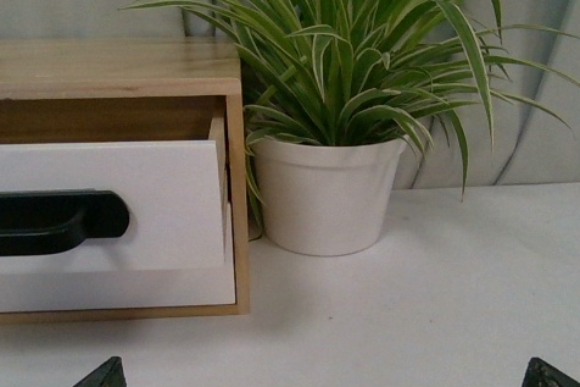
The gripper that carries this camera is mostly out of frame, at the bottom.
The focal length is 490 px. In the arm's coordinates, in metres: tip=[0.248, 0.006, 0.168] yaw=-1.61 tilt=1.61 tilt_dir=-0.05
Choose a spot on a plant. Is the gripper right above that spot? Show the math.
Plant: pixel (341, 77)
Going straight down, the gripper lands: below the image
Error right in the image ~ 0.055 m
Error up in the image ~ 0.388 m
Image right, in the arm's axes = (cos(yaw), sin(yaw)) = (cos(-1.61), sin(-1.61)) = (-0.039, -0.999)
Image up, in the arm's axes = (-sin(yaw), cos(yaw)) = (0.999, -0.039)
Move = error right * image right + error up * image up = 0.055 * (-0.039, -0.999) + 0.388 * (0.999, -0.039) = (0.385, -0.070) m
New position = tip + move = (0.248, 0.006) + (0.385, -0.070) = (0.633, -0.064) m
Distance to move = sqrt(0.385**2 + (-0.070)**2) = 0.391 m
Lined up (within 0.02 m)? 0.391 >= 0.02, so no
